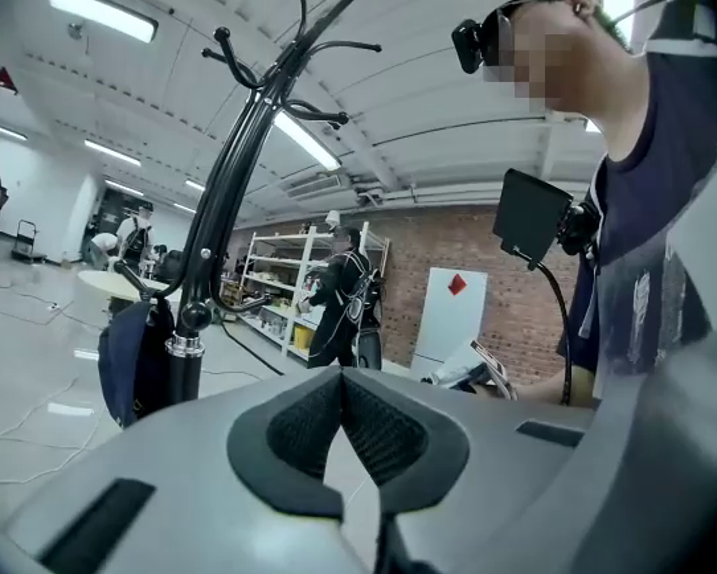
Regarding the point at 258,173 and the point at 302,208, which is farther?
the point at 302,208

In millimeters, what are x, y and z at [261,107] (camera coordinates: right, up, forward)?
(-133, 253, 199)

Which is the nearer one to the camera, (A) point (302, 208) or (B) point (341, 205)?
(B) point (341, 205)

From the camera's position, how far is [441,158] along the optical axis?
196.3cm

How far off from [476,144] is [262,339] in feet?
12.598

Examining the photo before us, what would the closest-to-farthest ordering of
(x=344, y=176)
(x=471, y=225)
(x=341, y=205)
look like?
1. (x=471, y=225)
2. (x=344, y=176)
3. (x=341, y=205)

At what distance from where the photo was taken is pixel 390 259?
8.897ft

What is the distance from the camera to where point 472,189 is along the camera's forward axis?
1.938 metres

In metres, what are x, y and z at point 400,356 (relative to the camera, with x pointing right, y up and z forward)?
(0.514, -0.851, 2.403)

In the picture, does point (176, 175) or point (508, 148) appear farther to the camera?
point (176, 175)

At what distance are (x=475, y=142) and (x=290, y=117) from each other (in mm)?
1798

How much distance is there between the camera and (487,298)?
201.1 centimetres

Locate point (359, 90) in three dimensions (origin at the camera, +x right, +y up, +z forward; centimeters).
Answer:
(4.7, 170.3, 128.9)

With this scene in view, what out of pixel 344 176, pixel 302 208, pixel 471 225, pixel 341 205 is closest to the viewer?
pixel 471 225

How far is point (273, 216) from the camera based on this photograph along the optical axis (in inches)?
166.18

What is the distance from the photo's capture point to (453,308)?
164.9cm

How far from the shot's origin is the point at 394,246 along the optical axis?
2710 millimetres

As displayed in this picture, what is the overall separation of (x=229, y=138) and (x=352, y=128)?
2085 millimetres

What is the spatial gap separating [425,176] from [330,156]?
1306 mm

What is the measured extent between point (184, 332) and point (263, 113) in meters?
0.316

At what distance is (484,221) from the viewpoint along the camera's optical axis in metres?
2.117

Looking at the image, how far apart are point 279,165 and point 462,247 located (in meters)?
2.857

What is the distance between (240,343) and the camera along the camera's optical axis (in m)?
2.510
